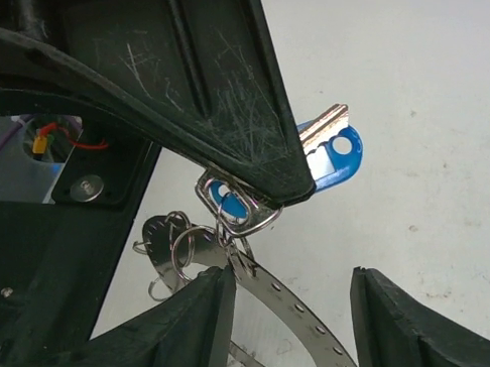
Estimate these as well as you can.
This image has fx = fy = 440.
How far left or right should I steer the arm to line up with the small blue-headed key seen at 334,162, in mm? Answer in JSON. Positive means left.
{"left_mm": -13}
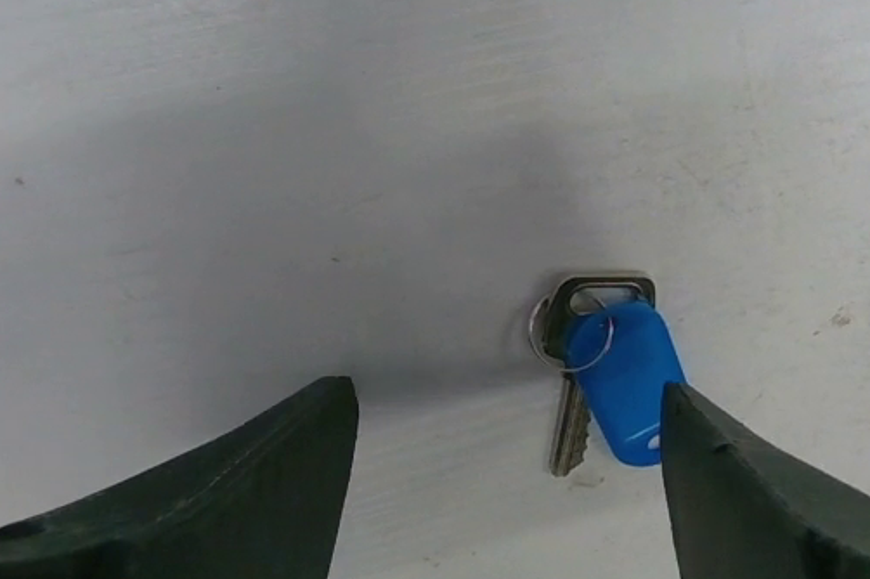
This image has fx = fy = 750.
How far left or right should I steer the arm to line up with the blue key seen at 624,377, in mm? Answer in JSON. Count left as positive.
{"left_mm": -25}
